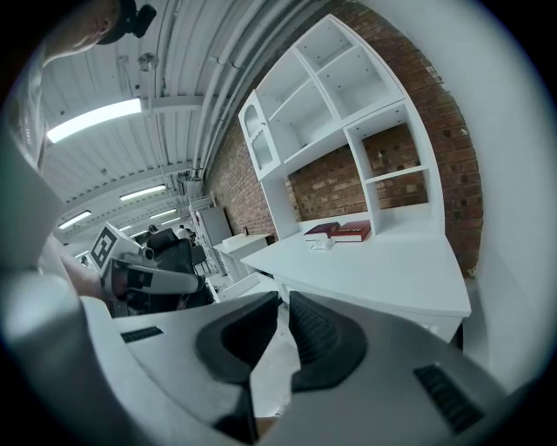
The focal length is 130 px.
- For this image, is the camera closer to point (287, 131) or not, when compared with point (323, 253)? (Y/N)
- N.
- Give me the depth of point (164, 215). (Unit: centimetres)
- 376.0 centimeters.
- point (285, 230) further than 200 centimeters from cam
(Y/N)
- N.
